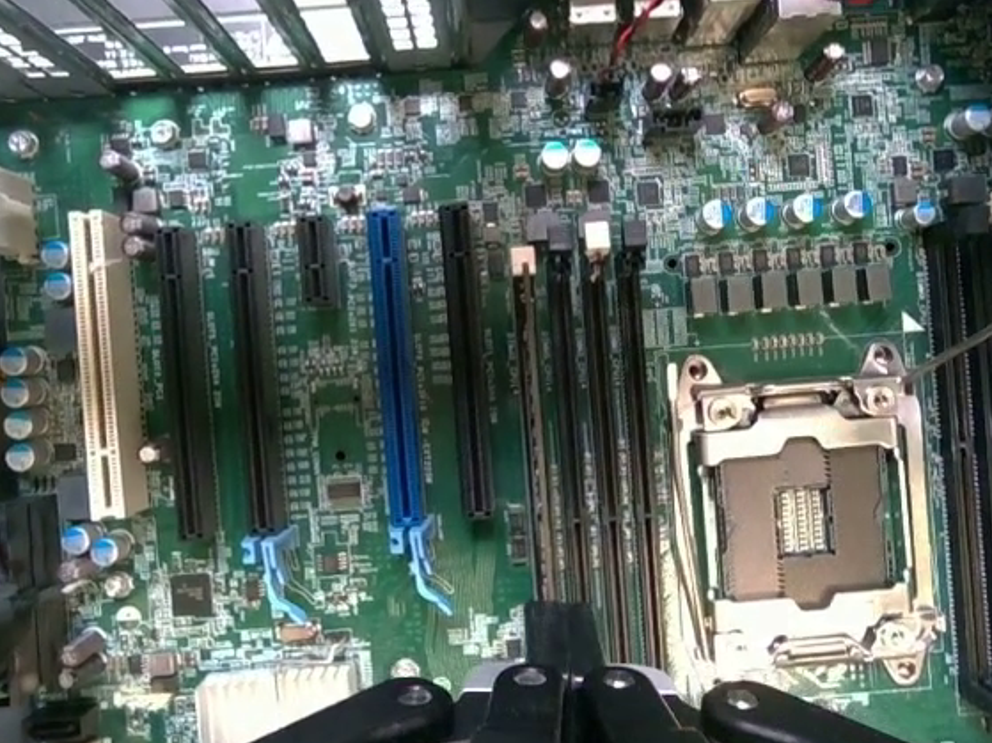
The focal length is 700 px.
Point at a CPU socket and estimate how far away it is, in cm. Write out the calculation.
Location: (801, 509)
Edge pixels: (794, 384), (813, 663)
Size in pixels = sqrt((813 - 794)^2 + (663 - 384)^2) = 280 px
Real size ≈ 8.2 cm
Depth = focal length * real size / size in pixels = 700 * 8.2 / 280 = 20.5 cm
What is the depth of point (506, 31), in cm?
20.7
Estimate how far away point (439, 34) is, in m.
0.186
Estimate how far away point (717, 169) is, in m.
0.207
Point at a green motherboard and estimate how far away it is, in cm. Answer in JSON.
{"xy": [265, 156], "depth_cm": 20.6}
